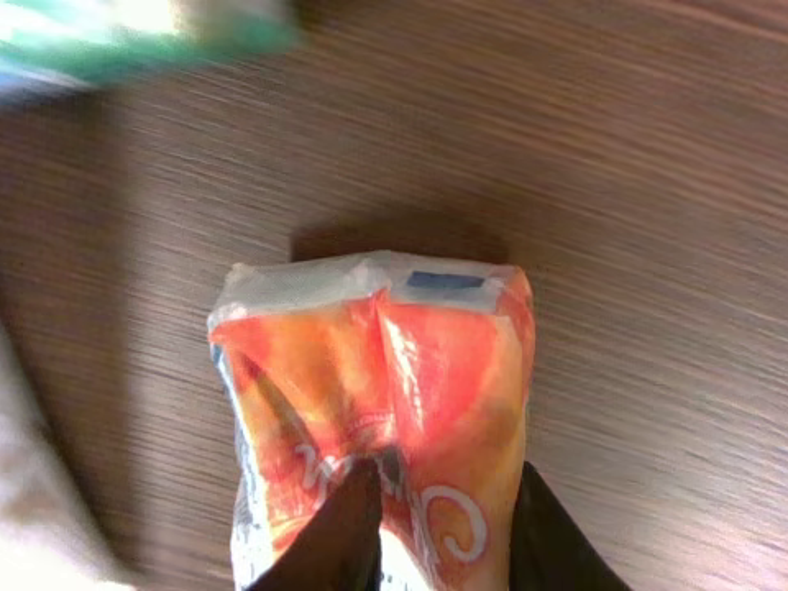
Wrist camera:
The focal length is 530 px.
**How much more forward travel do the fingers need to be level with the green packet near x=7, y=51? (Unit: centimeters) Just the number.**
0.6

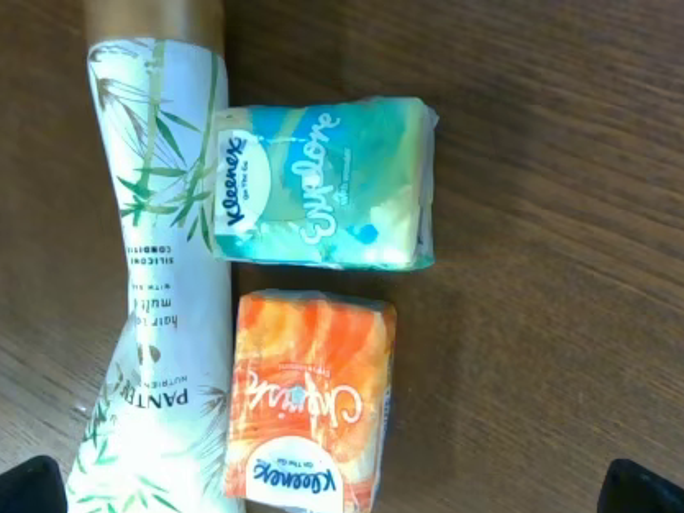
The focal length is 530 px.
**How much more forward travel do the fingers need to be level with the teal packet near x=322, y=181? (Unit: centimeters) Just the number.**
9.6

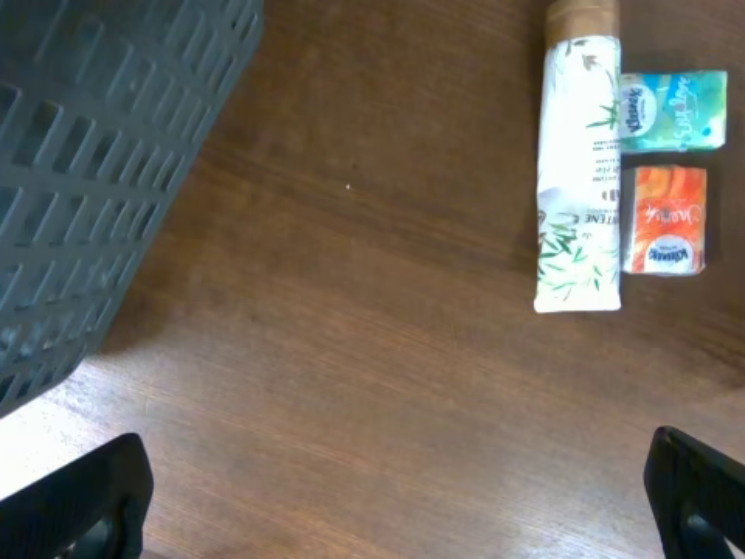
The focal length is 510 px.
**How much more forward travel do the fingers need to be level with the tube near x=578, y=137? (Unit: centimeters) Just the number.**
27.0

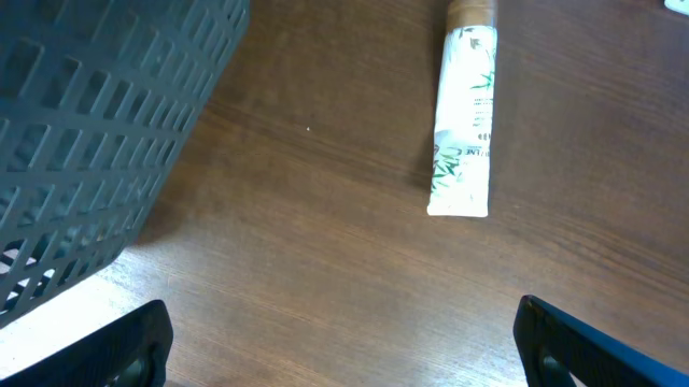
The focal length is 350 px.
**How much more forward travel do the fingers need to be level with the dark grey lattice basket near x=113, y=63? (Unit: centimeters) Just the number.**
14.1

